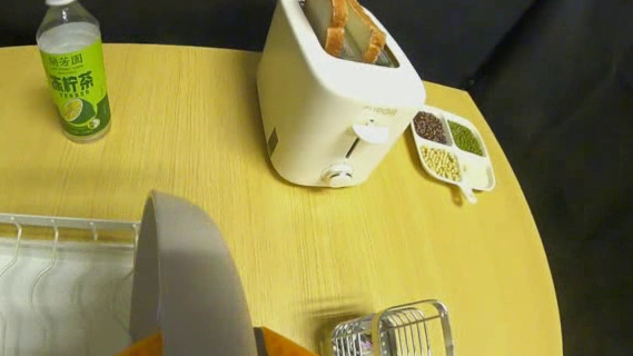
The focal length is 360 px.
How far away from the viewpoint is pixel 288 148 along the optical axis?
365 millimetres

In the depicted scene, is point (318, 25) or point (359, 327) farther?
point (318, 25)

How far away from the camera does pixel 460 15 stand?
67.5cm

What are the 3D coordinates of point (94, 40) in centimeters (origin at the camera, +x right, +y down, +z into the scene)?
(-18.7, -14.5, 25.7)

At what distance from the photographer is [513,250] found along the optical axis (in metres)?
0.48

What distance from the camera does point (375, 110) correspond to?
314 millimetres

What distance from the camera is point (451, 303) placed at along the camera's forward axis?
0.39 metres

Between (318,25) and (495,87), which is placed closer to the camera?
(318,25)

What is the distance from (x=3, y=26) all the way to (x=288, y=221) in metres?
0.58

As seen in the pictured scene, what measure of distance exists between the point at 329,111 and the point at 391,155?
21.2 cm

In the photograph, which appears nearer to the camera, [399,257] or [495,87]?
[399,257]

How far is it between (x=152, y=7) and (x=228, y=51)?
0.15 metres

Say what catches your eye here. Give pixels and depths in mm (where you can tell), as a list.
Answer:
- grey plate (197, 333)
- small wire basket (399, 345)
- white toaster (335, 100): 300 mm
- wooden table (210, 134): 413 mm
- green-labelled bottle (72, 69): 258 mm

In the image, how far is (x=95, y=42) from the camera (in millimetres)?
260

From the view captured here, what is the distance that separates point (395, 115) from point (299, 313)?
22.5 cm

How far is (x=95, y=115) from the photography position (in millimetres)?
318

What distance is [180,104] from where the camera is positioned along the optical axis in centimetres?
42.7

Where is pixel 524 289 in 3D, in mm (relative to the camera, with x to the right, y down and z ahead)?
(318, 174, 447)
